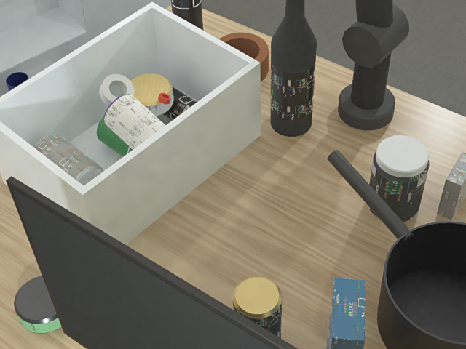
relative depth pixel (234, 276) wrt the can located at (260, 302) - 18 cm
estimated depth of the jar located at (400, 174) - 117 cm
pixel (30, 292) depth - 115 cm
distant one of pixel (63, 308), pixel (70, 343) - pixel (70, 343)
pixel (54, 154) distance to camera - 127 cm
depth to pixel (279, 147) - 138 cm
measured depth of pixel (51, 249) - 86 cm
